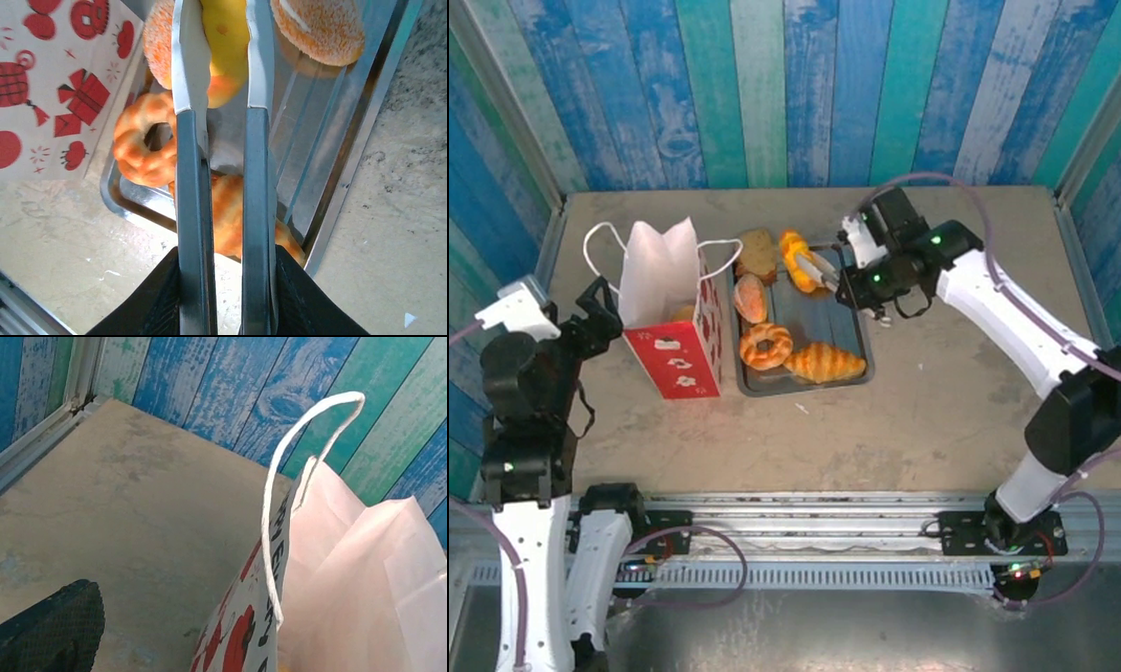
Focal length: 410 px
claw alignment to the bag seen at [367, 604]	right: 6.4 centimeters, then down: 17.8 centimeters
the bag seen at [367, 604] offset from the fingertips along pointing direction	16.6 centimeters
